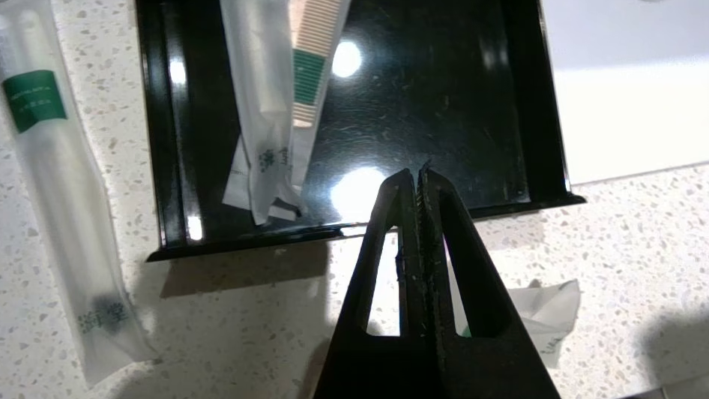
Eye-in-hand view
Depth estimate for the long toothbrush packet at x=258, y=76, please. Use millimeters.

The depth is 254 mm.

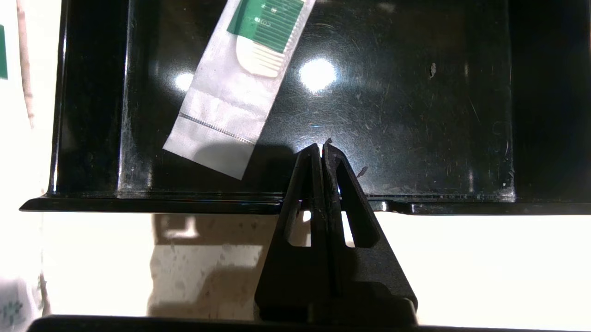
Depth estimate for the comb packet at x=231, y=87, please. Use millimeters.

The depth is 146 mm.

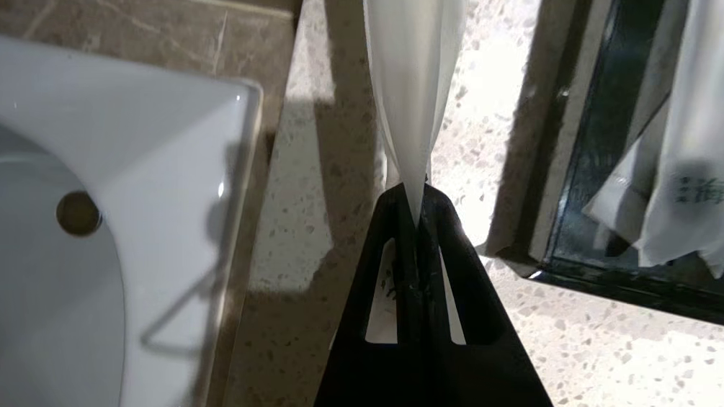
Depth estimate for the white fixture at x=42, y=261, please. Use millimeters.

The depth is 837 mm.

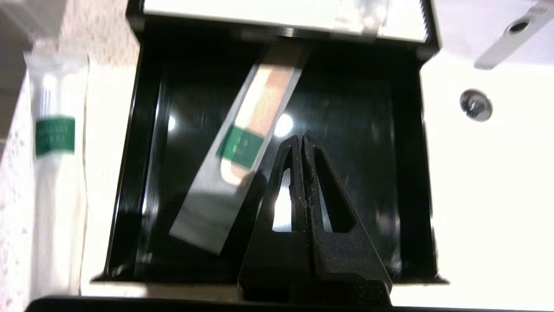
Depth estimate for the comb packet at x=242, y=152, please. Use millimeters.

The depth is 213 mm.

